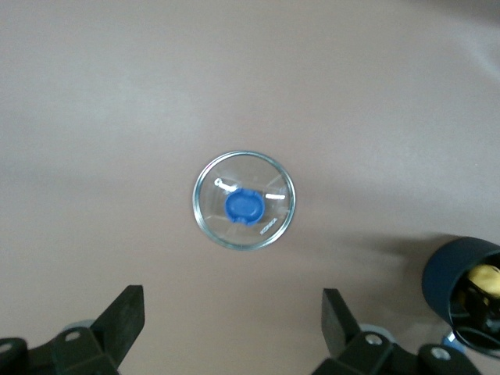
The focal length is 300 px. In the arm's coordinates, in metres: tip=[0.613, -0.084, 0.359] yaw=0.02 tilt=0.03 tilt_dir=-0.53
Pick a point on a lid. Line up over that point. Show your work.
Lid: at (244, 194)
Where the gripper would land: (241, 210)
Offset right in the image ≈ 0.005 m
Offset up in the image ≈ 0.025 m
Image right, in the arm's axes = (cos(yaw), sin(yaw)) = (cos(0.02), sin(0.02)) = (1.000, 0.020)
Image up, in the arm's axes = (-sin(yaw), cos(yaw)) = (-0.020, 1.000)
Move = offset right · image right + offset up · image up = 0.005 · (1.000, 0.020) + 0.025 · (-0.020, 1.000) = (0.005, 0.025) m
New position = tip + move = (0.613, -0.084) + (0.005, 0.025) = (0.618, -0.059) m
Distance to move = √(0.005² + 0.025²) = 0.025 m
Lined up to begin with (within 0.02 m)? 0.025 ≥ 0.02, so no
